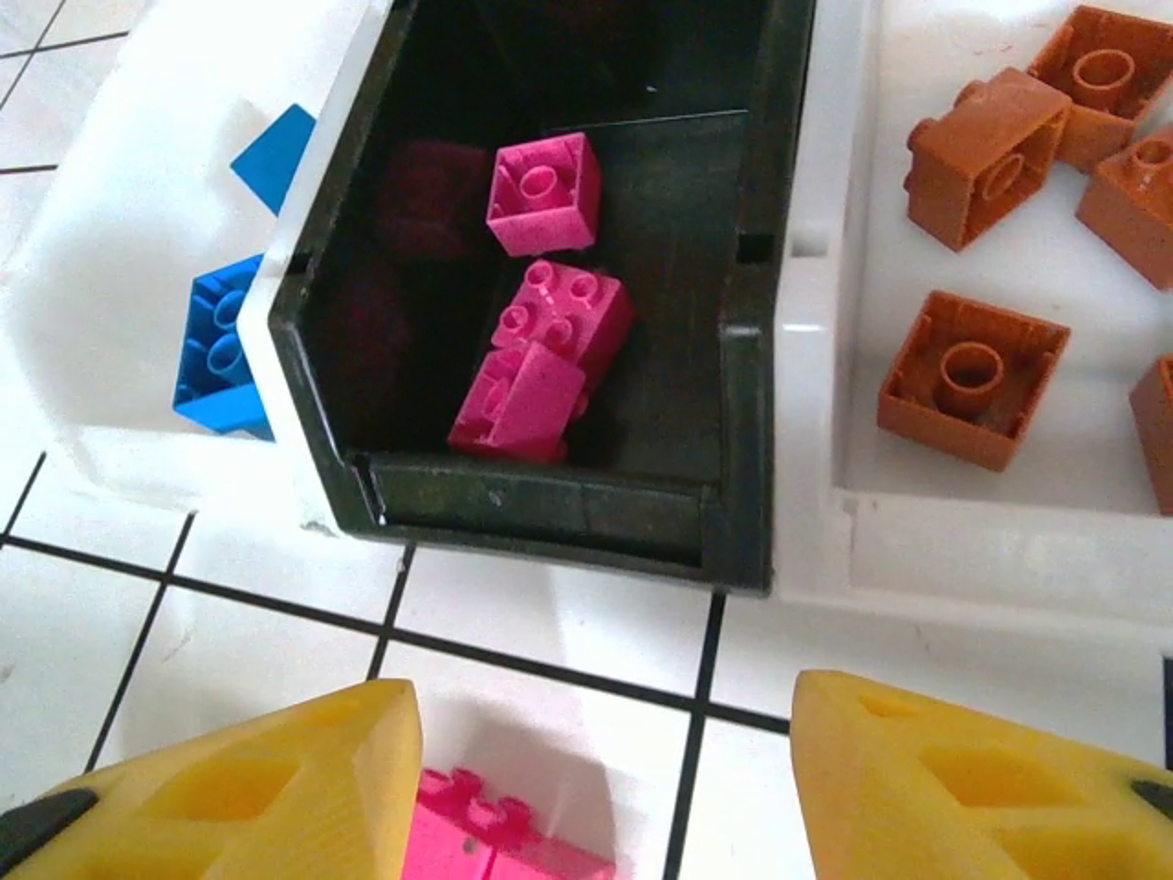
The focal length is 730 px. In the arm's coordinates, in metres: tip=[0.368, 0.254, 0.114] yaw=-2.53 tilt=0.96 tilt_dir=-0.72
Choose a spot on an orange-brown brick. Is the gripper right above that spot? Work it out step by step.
Orange-brown brick: at (963, 389)
Where the gripper would land: (736, 755)
Gap right in the picture: about 0.064 m
Gap up in the picture: about 0.074 m
Picture right, in the arm's axes = (cos(yaw), sin(yaw)) = (cos(-2.53), sin(-2.53)) = (-0.819, -0.574)
Picture up, in the arm's axes = (-sin(yaw), cos(yaw)) = (0.574, -0.819)
Move = gap right * picture right + gap up * picture up = 0.064 * (-0.819, -0.574) + 0.074 * (0.574, -0.819) = (-0.010, -0.097) m
Target = tip + move = (0.368, 0.254) + (-0.010, -0.097) = (0.358, 0.157) m
Distance to move = sqrt((-0.010)^2 + (-0.097)^2) = 0.098 m
Lined up (within 0.02 m)? 0.098 >= 0.02, so no
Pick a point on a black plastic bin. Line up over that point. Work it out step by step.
Black plastic bin: at (682, 90)
Where the gripper would land: (736, 755)
Gap right in the picture: about 0.008 m (measured in the arm's xy plane; from this camera angle, the point appears left of the landing spot)
Gap up in the picture: about 0.206 m
Picture right, in the arm's axes = (cos(yaw), sin(yaw)) = (cos(-2.53), sin(-2.53)) = (-0.819, -0.574)
Picture up, in the arm's axes = (-sin(yaw), cos(yaw)) = (0.574, -0.819)
Move = gap right * picture right + gap up * picture up = 0.008 * (-0.819, -0.574) + 0.206 * (0.574, -0.819) = (0.112, -0.173) m
Target = tip + move = (0.368, 0.254) + (0.112, -0.173) = (0.480, 0.081) m
Distance to move = sqrt(0.112^2 + (-0.173)^2) = 0.206 m
Already lined up (within 0.02 m)? 0.206 >= 0.02, so no
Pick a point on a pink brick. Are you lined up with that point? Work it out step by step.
Pink brick: at (547, 182)
Where the gripper would land: (736, 755)
Gap right in the picture: about -0.040 m
Gap up in the picture: about 0.176 m
Picture right, in the arm's axes = (cos(yaw), sin(yaw)) = (cos(-2.53), sin(-2.53)) = (-0.819, -0.574)
Picture up, in the arm's axes = (-sin(yaw), cos(yaw)) = (0.574, -0.819)
Move = gap right * picture right + gap up * picture up = -0.040 * (-0.819, -0.574) + 0.176 * (0.574, -0.819) = (0.134, -0.121) m
Target = tip + move = (0.368, 0.254) + (0.134, -0.121) = (0.502, 0.133) m
Distance to move = sqrt(0.134^2 + (-0.121)^2) = 0.181 m
Lined up (within 0.02 m)? 0.181 >= 0.02, so no
